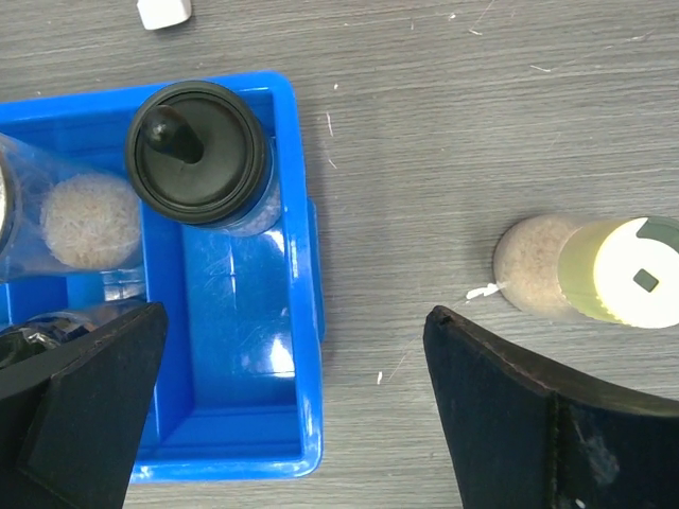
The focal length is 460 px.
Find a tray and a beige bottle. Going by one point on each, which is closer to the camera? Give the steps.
Tray: at (234, 424), depth ≈ 27.2 cm
Beige bottle: at (619, 270), depth ≈ 18.8 cm
Compare the depths: 18.8 < 27.2
Answer: beige bottle
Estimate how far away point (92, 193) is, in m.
0.236
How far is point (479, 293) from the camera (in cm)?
29.8
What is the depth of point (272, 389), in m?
0.303
